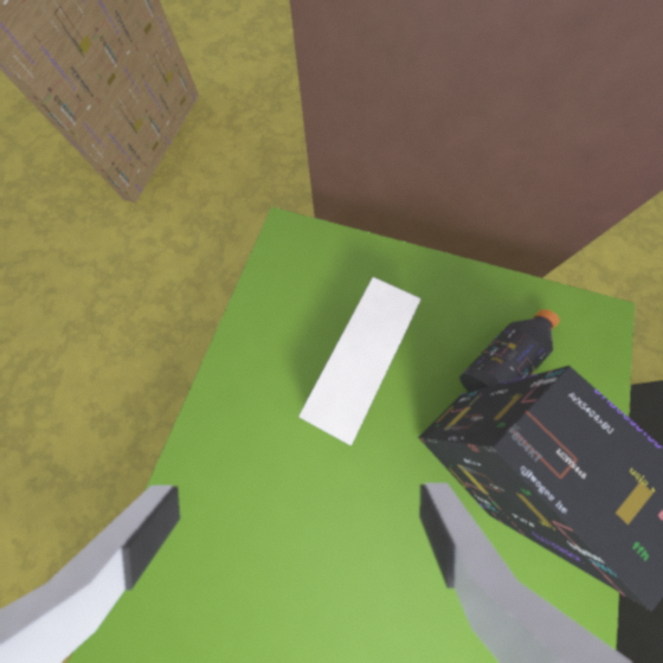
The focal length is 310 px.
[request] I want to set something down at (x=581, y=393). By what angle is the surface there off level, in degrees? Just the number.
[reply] 0
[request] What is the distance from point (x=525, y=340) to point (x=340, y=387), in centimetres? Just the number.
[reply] 26
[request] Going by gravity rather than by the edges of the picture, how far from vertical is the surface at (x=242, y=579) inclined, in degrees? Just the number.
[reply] 90
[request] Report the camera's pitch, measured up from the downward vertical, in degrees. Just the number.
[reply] 17
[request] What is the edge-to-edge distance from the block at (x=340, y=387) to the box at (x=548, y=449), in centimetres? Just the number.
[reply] 9
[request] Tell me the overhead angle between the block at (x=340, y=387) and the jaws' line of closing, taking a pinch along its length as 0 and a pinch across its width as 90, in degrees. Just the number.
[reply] 62
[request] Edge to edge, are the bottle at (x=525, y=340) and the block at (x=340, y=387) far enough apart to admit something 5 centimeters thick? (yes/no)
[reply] Yes.
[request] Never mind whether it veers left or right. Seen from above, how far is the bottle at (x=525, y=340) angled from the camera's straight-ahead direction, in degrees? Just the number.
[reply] 51
